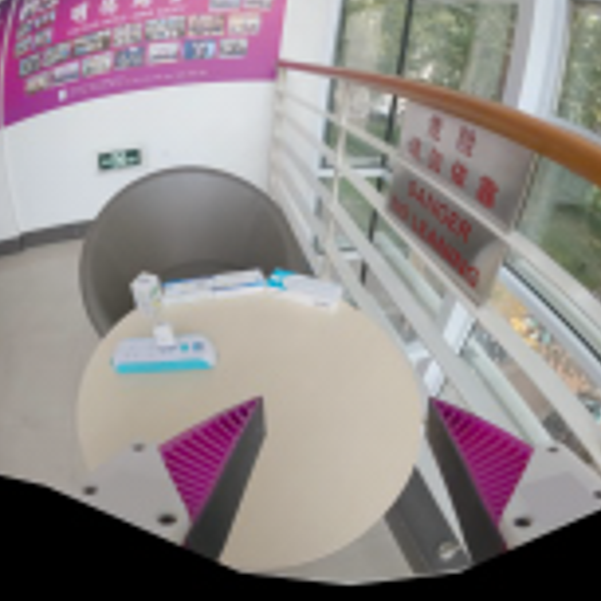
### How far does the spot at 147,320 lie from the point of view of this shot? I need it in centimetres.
That's 65.3 cm.

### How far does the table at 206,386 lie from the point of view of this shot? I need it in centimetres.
That's 54.7 cm.

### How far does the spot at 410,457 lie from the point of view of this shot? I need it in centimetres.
That's 45.6 cm.

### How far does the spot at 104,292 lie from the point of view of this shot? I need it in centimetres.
That's 103.4 cm.

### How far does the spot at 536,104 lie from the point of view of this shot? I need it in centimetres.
That's 105.3 cm.

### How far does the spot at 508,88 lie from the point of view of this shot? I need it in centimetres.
That's 106.1 cm.

